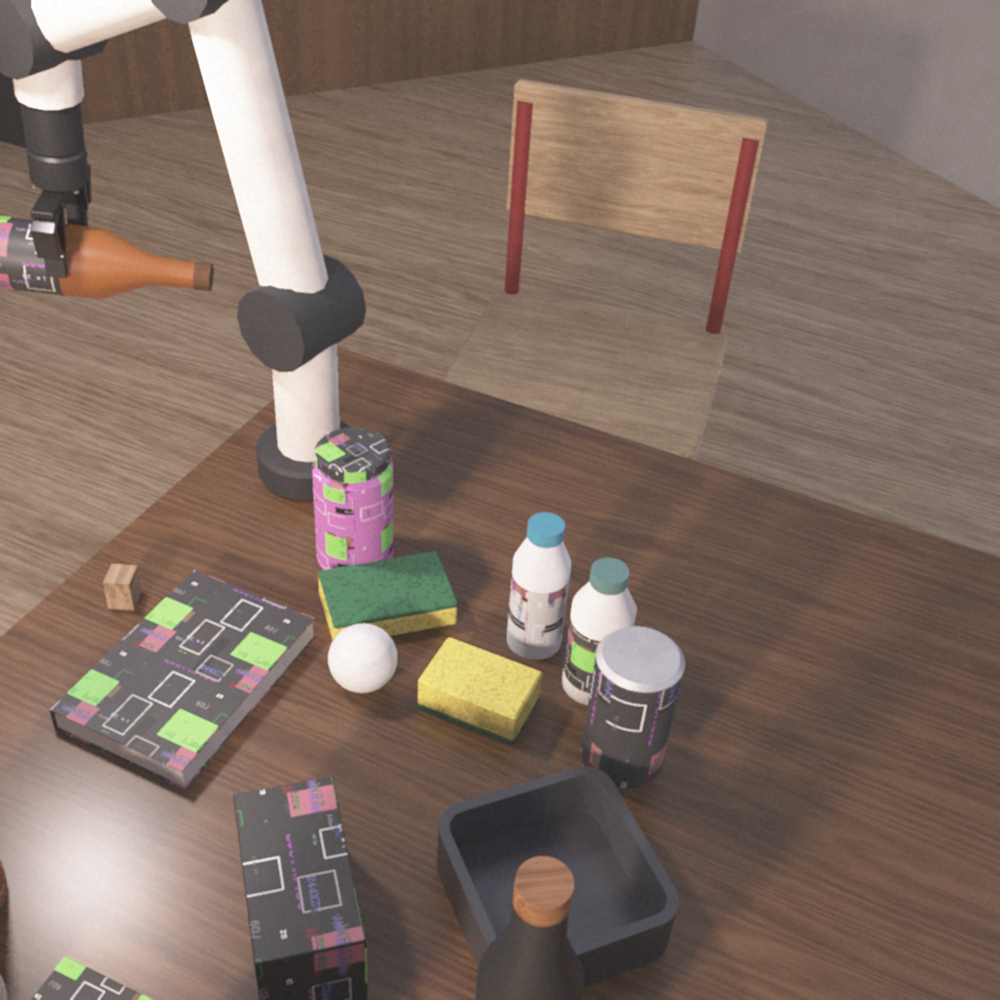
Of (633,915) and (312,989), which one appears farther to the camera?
(633,915)

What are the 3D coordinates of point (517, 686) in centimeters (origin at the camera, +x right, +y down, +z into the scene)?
(1.4, 15.1, 96.6)

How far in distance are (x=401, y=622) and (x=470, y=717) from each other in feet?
0.397

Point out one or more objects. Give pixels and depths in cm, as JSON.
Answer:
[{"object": "block", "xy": [122, 586], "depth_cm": 103.8}]

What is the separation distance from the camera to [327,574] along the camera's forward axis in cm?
106.7

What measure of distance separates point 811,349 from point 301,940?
253.9 cm

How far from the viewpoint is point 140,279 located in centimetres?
127.4

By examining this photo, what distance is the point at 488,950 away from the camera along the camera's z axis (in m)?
0.662

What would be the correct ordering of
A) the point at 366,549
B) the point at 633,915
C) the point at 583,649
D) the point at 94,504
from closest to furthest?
the point at 633,915 < the point at 583,649 < the point at 366,549 < the point at 94,504

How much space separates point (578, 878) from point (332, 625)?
0.307 metres

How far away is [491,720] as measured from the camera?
955mm

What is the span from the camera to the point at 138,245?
127.25 inches

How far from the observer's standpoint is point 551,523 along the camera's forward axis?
0.973m

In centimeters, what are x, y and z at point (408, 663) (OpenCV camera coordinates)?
(-7.9, 14.1, 102.6)

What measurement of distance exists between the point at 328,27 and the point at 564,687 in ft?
11.674

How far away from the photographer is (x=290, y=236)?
3.419 feet

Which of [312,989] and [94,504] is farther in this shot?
[94,504]

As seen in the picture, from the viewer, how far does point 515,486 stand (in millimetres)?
1224
